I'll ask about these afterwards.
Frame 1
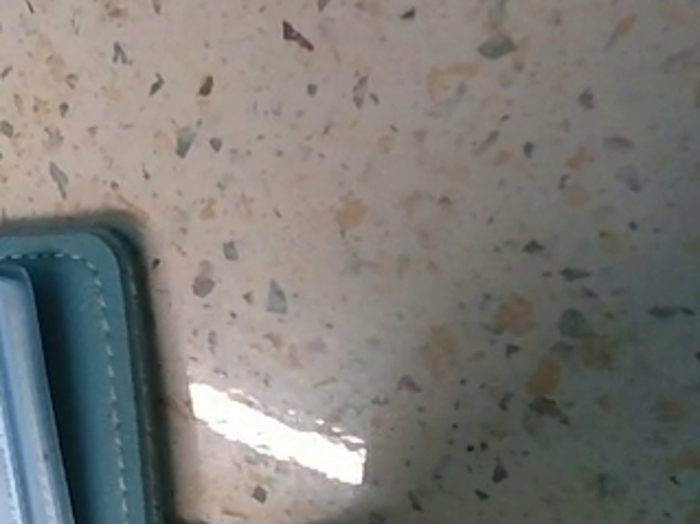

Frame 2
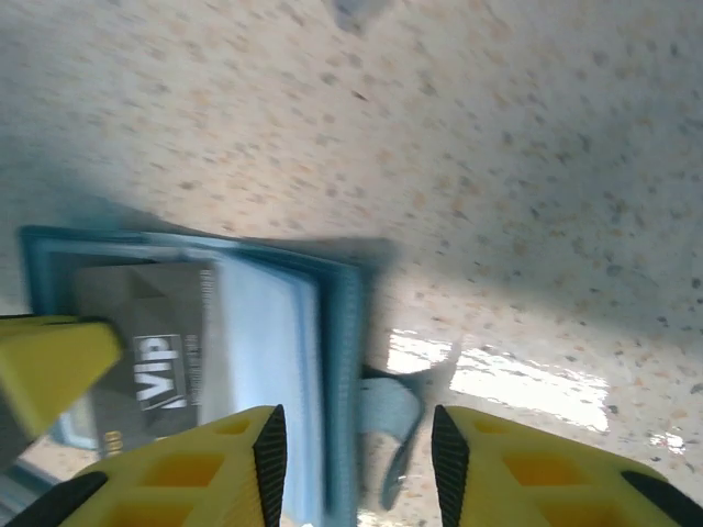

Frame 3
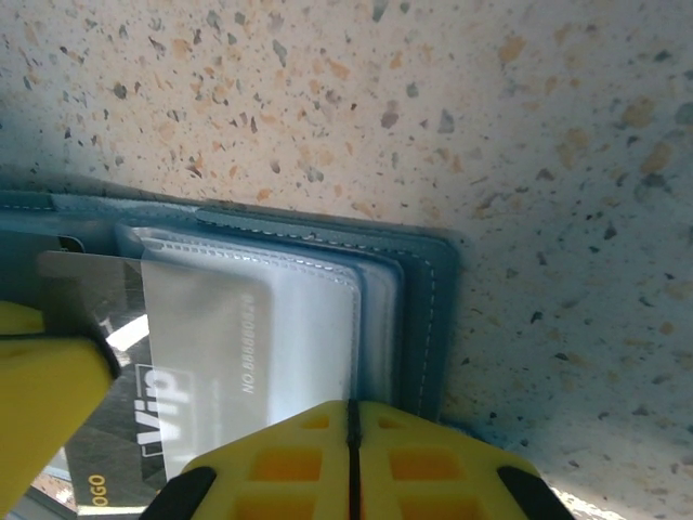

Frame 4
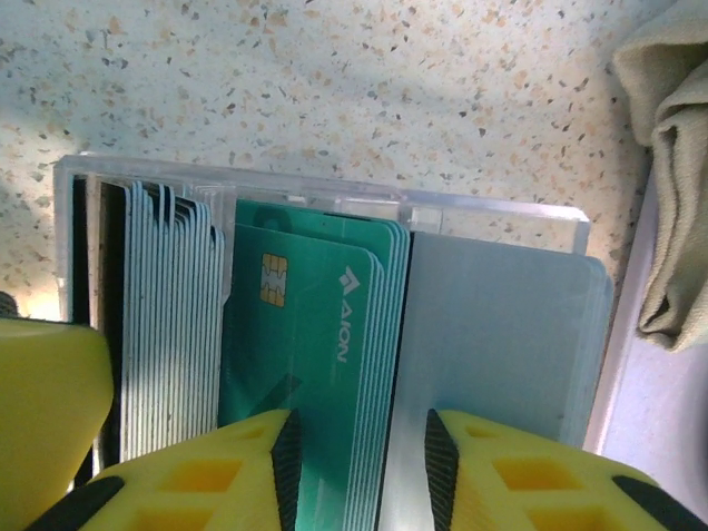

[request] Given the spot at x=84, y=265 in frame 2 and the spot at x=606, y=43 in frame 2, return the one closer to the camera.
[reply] the spot at x=606, y=43 in frame 2
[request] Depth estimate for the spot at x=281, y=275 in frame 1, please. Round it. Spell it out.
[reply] ten centimetres
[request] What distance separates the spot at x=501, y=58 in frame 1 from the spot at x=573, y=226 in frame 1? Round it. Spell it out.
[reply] two centimetres
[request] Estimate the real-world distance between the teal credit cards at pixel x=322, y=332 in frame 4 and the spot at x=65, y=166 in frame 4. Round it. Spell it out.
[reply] nine centimetres
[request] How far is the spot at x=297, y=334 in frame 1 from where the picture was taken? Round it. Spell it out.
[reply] ten centimetres
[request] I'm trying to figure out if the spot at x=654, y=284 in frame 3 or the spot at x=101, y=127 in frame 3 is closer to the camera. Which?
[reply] the spot at x=654, y=284 in frame 3
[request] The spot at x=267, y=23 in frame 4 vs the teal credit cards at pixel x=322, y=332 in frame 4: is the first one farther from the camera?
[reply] yes
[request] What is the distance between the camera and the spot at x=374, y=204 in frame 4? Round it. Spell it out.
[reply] fourteen centimetres
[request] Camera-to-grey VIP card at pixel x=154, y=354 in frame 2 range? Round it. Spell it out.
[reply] seventeen centimetres
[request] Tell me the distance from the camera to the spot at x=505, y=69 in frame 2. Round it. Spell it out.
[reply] eleven centimetres
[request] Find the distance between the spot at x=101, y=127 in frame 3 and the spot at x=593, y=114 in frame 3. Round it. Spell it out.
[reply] ten centimetres
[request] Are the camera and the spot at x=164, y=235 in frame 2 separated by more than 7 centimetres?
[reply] yes
